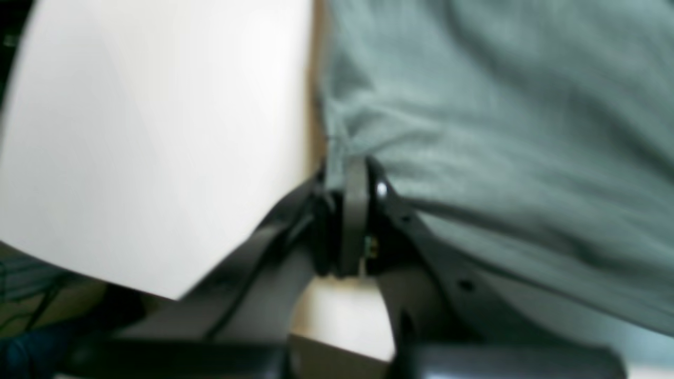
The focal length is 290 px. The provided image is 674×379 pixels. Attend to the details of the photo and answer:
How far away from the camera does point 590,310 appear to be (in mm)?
151

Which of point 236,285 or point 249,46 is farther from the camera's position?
point 249,46

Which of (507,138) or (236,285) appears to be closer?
(236,285)

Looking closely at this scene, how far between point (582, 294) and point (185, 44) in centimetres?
27.0

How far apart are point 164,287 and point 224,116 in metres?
0.108

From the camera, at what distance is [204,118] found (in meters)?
0.174

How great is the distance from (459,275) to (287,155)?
0.128m

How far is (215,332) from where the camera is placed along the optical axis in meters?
0.049

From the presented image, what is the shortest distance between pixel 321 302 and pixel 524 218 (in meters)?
0.121

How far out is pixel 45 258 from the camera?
17.2 cm

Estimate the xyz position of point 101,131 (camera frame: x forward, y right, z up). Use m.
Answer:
(0.176, -0.149, 0.038)

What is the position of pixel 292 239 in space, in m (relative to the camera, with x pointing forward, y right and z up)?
(0.079, -0.014, -0.013)

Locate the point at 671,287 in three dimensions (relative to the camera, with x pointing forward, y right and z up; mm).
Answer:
(145, 171, -49)

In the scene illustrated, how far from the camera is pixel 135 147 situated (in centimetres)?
17.4

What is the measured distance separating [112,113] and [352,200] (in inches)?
6.86

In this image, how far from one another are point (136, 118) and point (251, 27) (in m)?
0.090

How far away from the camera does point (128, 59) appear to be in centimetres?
17.8

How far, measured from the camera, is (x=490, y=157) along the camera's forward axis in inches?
6.21

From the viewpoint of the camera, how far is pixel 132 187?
17.3 cm

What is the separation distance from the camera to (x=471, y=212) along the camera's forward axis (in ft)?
0.503
